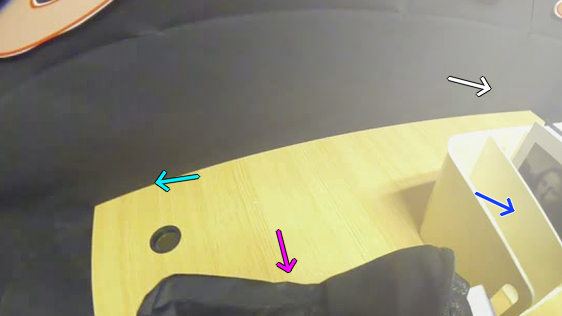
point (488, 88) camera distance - 69.6 cm
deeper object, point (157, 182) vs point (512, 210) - point (157, 182)
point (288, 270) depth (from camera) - 46.8 cm
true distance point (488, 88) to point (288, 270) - 67.0 cm
